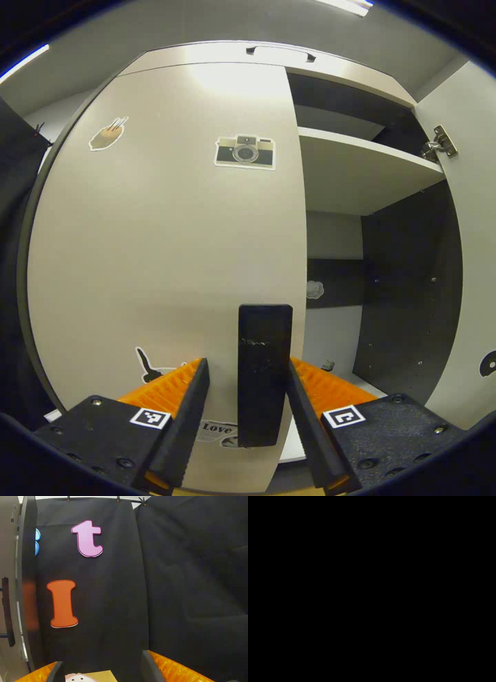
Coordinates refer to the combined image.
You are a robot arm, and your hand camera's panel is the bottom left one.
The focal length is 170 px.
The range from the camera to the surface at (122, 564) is 104 cm.
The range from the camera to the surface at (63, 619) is 91 cm.
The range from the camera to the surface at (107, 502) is 108 cm.
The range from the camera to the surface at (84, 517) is 100 cm.
